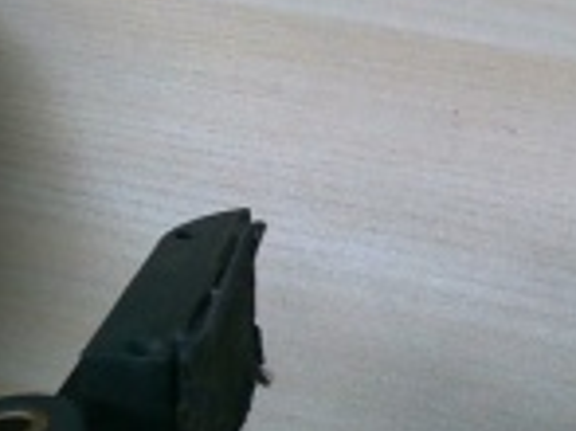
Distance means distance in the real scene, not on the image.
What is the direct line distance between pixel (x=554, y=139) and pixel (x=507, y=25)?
roughly 2.8 cm
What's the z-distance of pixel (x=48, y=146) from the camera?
Roughly 16.6 cm from the viewpoint.
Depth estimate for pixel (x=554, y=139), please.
The camera is 15.0 cm from pixel (x=554, y=139).
